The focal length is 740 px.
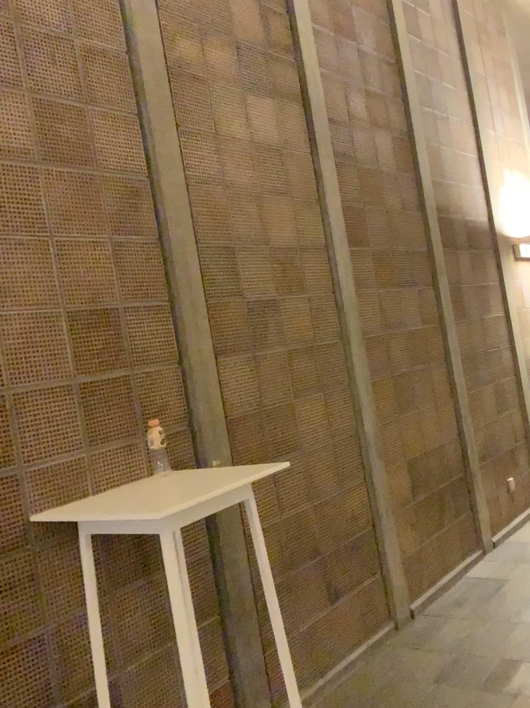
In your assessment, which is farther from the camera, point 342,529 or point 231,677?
point 342,529

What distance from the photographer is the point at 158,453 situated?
2.78m

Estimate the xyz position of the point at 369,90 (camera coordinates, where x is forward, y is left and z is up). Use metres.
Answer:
(4.56, -0.66, 1.65)

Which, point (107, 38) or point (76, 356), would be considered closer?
point (76, 356)

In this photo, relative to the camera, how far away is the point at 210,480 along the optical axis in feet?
8.11

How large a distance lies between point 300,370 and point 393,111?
217 centimetres

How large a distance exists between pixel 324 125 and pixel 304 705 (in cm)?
293

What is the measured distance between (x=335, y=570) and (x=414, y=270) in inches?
80.3

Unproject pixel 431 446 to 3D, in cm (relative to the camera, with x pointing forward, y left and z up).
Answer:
(459, -104, -58)

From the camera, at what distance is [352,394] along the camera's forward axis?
12.9ft

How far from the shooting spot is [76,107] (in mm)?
2726

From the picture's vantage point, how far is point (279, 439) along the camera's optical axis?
3432mm

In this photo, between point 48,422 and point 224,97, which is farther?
point 224,97

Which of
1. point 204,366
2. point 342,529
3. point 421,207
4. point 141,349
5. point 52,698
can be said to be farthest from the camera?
point 421,207

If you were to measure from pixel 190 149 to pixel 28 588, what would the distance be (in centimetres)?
189

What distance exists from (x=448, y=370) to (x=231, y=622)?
255cm

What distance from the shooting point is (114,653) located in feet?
8.48

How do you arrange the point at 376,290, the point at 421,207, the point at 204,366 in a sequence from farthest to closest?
the point at 421,207, the point at 376,290, the point at 204,366

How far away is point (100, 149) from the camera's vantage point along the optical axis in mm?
2796

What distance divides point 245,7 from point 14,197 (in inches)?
72.3

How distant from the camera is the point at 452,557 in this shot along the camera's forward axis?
4614 mm

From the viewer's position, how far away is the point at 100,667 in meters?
2.39

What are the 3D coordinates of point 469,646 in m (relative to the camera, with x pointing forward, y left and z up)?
(3.54, -0.98, -1.40)
